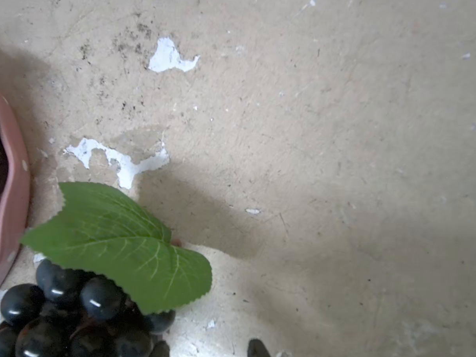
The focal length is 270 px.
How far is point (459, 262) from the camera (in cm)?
11.9
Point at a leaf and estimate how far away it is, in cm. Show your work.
Pixel: (102, 235)
Opposite edges: (61, 211), (200, 296)
Size in pixels = √((200 − 61)² + (296 − 211)²) = 163 px
Real size ≈ 6.1 cm
Depth = focal length × real size / size in pixels = 270 × 6.1 / 163 = 10.1 cm
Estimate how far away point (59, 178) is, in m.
0.168
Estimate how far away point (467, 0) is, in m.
0.129
